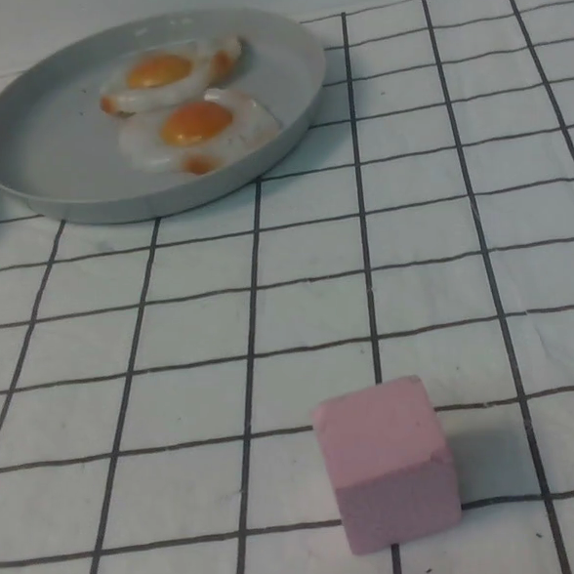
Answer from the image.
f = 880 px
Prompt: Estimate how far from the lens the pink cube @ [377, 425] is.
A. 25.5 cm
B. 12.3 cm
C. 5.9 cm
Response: A

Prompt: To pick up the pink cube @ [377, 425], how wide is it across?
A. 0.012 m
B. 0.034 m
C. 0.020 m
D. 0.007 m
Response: B

